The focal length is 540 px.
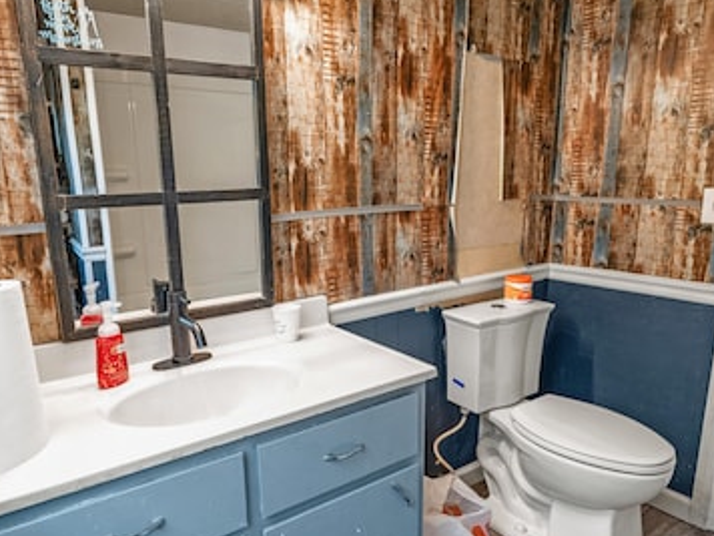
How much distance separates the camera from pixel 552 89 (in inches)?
84.3

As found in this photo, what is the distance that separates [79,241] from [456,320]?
3.88 ft

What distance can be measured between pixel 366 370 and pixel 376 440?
165 mm

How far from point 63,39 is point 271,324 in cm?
86

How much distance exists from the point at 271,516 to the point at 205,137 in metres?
0.93

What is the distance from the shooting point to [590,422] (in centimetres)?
172

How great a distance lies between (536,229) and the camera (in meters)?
2.20

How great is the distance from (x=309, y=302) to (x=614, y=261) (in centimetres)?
121

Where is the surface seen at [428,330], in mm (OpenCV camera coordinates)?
(250, 224, 1925)

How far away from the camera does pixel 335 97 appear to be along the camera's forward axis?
5.29 feet

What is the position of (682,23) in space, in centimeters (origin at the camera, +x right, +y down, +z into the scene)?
(106, -79, 183)

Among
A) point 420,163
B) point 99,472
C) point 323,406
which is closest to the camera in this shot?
point 99,472

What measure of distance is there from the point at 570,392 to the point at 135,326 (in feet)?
5.67

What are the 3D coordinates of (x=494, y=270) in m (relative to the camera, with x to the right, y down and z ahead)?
(0.52, 0.01, 2.09)

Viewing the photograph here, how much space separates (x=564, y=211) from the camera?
221 cm

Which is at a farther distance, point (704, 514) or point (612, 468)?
point (704, 514)

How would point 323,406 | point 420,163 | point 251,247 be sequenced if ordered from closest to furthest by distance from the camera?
point 323,406 < point 251,247 < point 420,163

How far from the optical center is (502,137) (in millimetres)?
2008

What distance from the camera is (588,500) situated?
1.58 m

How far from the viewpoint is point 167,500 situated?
94 centimetres

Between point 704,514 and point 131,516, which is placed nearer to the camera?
point 131,516

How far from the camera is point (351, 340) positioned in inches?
60.4

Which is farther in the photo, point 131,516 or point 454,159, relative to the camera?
point 454,159
